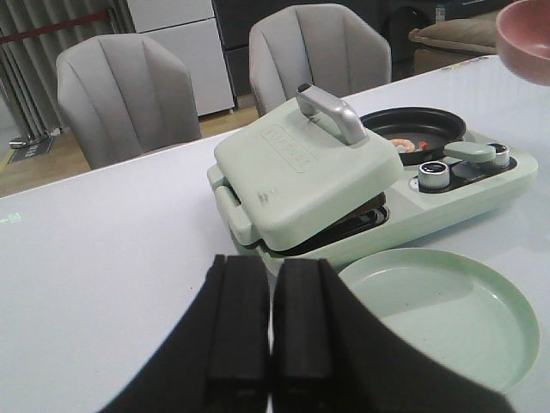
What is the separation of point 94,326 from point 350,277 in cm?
28.6

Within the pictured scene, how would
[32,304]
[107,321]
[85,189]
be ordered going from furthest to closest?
[85,189] > [32,304] > [107,321]

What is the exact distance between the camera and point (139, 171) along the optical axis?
32.58 inches

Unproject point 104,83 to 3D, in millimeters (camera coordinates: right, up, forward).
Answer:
(-644, 388, 1594)

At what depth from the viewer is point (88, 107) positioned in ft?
5.012

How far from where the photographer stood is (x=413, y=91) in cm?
95.7

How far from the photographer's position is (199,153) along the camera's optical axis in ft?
2.800

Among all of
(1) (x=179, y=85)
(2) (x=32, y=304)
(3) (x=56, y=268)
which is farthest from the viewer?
(1) (x=179, y=85)

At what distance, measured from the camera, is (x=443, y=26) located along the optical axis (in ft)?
5.764

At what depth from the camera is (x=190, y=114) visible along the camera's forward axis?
66.53 inches

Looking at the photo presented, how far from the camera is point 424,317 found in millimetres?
397

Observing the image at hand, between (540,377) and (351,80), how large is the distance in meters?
1.214

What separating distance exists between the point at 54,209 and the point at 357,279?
56.2cm

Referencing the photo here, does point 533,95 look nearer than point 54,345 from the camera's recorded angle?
No

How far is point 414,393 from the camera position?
6.0cm

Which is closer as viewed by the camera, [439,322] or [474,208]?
[439,322]

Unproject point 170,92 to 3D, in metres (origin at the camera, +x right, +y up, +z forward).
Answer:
(-0.412, 0.371, 1.655)

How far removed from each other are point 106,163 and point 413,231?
4.528ft

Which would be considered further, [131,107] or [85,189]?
[131,107]

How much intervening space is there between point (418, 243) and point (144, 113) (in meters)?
1.419

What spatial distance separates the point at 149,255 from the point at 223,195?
0.141m

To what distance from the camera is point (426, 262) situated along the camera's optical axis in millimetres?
451

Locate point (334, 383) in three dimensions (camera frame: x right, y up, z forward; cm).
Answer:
(1.1, -3.5, 7.6)
